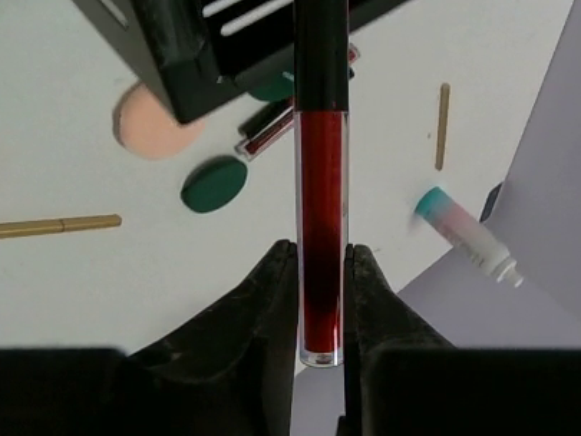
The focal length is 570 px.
<question>The spot at x=93, y=191 further away than the spot at x=233, y=253? Format: JSON</question>
<answer>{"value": false}</answer>
<question>As seen in the photo, which lies farther from the camera: the spot at x=323, y=271 or the spot at x=464, y=238? Format: JSON</question>
<answer>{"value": "spot at x=464, y=238"}</answer>
<question>depth from camera for the spot at x=509, y=103
In centimeters, please. Format: JSON</question>
<answer>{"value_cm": 67.9}</answer>
<question>what's the real distance the spot at x=93, y=191 to the spot at x=233, y=253
In centimeters, please. Format: JSON</question>
<answer>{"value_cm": 17.8}</answer>
